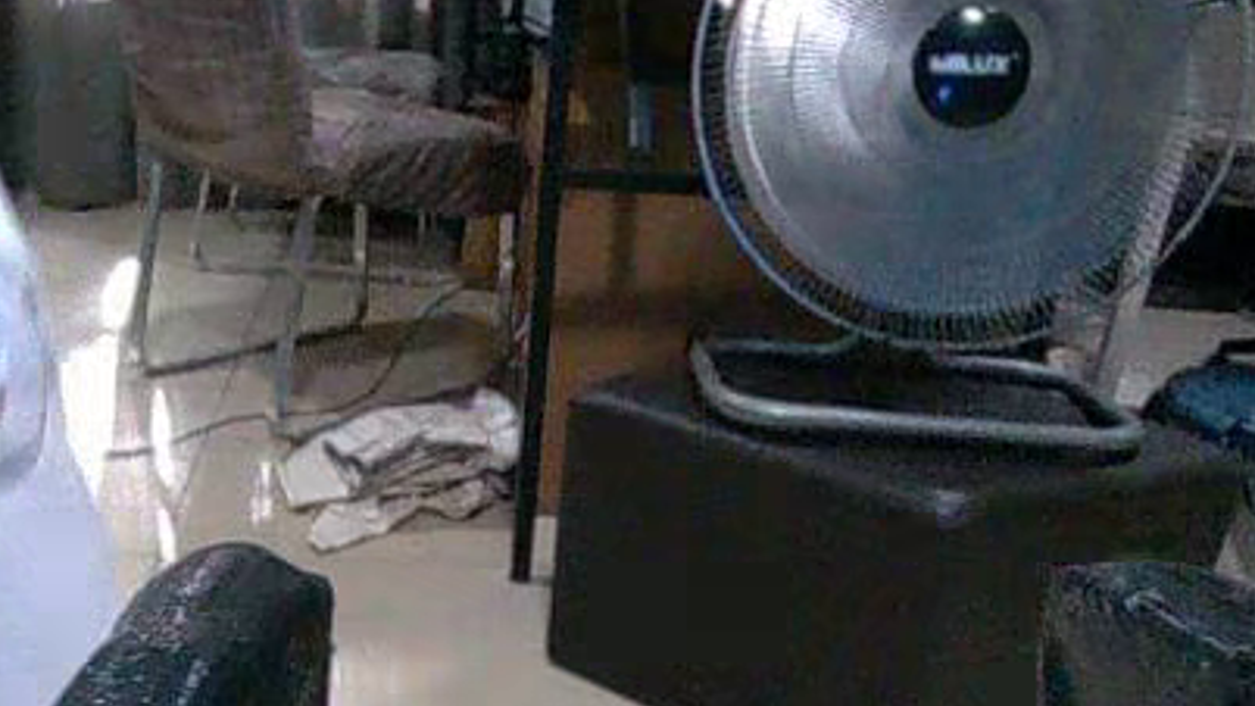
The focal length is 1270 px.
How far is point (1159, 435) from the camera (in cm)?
111.9
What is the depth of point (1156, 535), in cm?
109.4
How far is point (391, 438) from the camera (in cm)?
147.5
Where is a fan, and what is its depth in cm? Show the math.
Location: (978, 95)
Edge pixels: (694, 95), (1236, 134)
Apparent size = sqrt((1236 - 694)^2 + (134 - 95)^2) = 543 px
Physical size: about 43.5 cm
Depth = focal length * physical size / apparent size = 1270 * 43.5 / 543 = 101.7 cm
